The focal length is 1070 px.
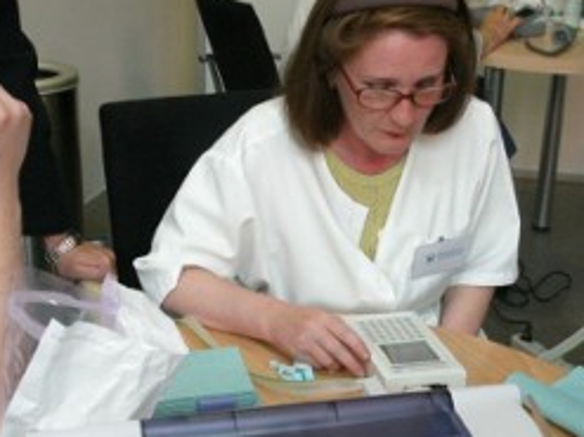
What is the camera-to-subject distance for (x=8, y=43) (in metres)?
2.03

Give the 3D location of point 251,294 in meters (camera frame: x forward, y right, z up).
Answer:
(1.58, -0.06, -0.11)

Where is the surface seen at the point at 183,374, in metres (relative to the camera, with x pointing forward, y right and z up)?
(1.22, -0.12, -0.18)

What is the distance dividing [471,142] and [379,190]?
0.19m

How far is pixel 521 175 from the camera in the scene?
464 centimetres

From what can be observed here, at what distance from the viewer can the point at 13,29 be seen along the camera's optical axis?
6.72 feet

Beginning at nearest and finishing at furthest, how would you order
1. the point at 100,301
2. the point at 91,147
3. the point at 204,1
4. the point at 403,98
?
the point at 100,301
the point at 403,98
the point at 204,1
the point at 91,147

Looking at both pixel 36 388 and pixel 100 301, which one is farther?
pixel 100 301

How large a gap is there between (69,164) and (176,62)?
1685mm

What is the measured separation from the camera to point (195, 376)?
1.22 meters

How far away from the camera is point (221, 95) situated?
1.99 meters

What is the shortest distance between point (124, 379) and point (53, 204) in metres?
1.20

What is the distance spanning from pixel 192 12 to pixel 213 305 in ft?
11.9

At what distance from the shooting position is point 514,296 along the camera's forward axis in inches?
137

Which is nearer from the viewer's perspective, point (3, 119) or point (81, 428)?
point (81, 428)

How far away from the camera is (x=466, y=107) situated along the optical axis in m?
1.79

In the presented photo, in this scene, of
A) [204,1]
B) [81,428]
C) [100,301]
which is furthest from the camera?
[204,1]

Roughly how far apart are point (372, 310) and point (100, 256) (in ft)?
1.89

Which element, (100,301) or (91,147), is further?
(91,147)

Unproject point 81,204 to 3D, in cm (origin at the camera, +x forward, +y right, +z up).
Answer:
(366, -71, 5)

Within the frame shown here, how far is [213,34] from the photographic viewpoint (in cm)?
310

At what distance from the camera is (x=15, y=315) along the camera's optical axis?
110cm

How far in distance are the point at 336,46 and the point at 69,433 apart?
0.92 m
